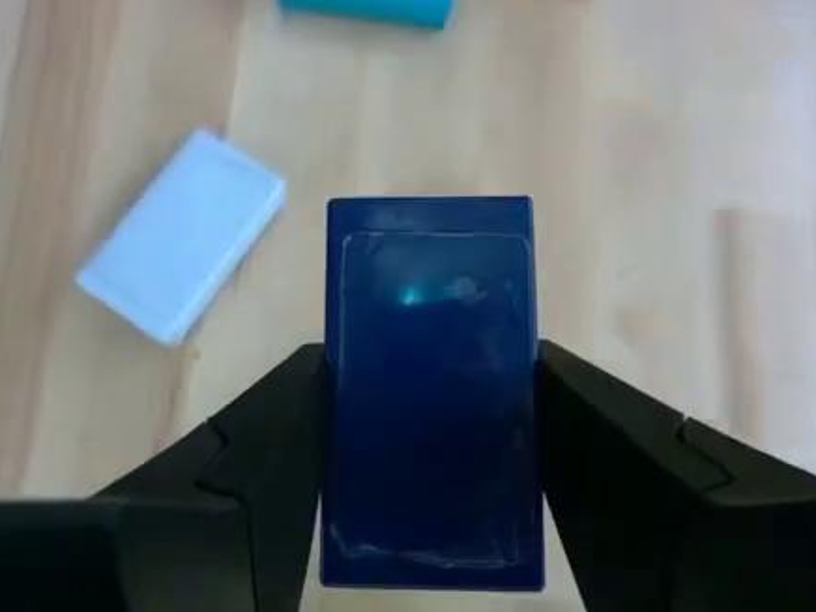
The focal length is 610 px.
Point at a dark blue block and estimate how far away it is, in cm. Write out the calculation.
Location: (431, 498)
Edges: (334, 394), (532, 394)
Size in pixels = 532 − 334 = 198 px
True size ≈ 3.1 cm
Distance from the camera = focal length × true size / size in pixels = 610 × 3.1 / 198 = 9.6 cm
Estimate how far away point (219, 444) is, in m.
0.070
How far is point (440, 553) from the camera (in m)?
0.092
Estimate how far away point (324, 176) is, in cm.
21.2
